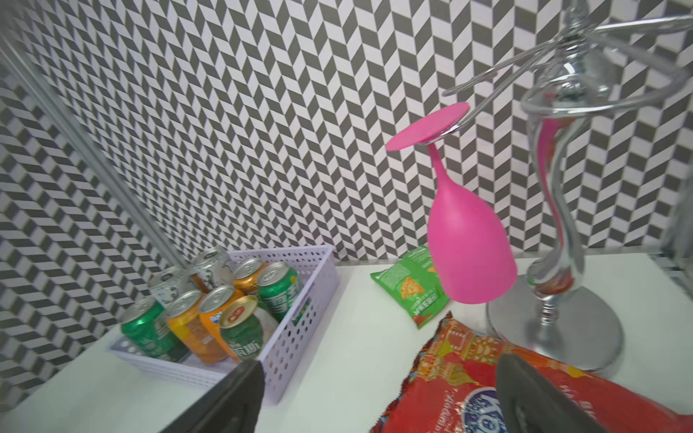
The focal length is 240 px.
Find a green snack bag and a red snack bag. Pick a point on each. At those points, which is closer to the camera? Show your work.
Green snack bag: at (410, 281), depth ≈ 41.1 cm
Red snack bag: at (446, 400), depth ≈ 24.6 cm
Comparison: 24.6 < 41.1
Answer: red snack bag
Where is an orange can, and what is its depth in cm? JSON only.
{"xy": [184, 322], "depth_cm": 36.4}
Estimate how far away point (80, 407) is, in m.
0.41
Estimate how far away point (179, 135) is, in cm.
51.4
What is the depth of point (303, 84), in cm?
39.6
